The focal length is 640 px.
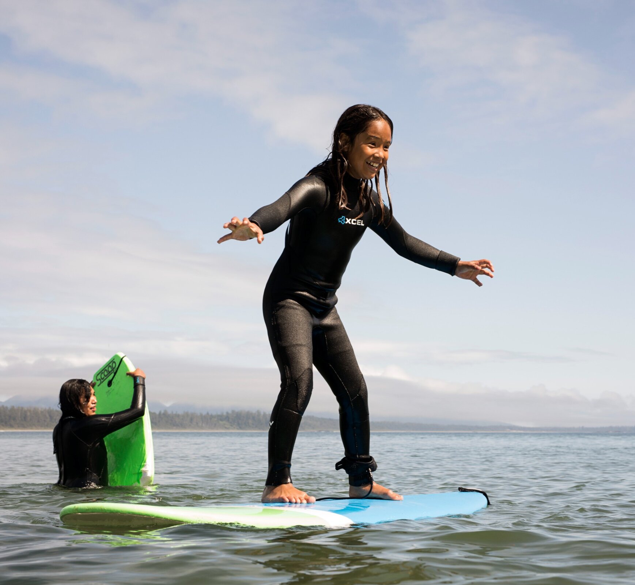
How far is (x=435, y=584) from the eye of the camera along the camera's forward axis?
100 inches

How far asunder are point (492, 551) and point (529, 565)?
337 millimetres

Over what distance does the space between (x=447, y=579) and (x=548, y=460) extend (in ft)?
49.6

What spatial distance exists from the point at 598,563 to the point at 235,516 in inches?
76.6

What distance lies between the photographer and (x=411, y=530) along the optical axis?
3.78 metres

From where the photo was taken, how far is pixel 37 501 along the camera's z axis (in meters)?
5.62

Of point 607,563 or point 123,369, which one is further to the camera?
point 123,369

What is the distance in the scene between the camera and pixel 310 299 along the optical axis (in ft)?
13.8

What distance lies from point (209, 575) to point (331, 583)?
20.9 inches

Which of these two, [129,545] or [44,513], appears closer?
[129,545]

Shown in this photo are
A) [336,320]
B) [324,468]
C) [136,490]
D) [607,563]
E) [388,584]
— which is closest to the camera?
[388,584]

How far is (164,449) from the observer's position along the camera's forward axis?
26.1 meters

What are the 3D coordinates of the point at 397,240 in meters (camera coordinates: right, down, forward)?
(0.59, -0.38, 4.69)

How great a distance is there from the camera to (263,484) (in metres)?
8.07

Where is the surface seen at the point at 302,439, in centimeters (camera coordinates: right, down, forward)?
(-132, 1326, 5753)

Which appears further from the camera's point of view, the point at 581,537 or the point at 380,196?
the point at 380,196

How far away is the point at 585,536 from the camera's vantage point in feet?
12.1

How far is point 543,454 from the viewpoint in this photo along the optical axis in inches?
822

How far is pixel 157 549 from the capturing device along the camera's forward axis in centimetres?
312

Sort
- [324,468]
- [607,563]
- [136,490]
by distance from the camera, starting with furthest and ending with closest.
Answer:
[324,468]
[136,490]
[607,563]

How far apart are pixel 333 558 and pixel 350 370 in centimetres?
167

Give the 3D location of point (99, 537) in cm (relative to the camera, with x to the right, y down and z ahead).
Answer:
(-118, 132, 344)

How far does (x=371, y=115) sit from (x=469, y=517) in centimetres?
285
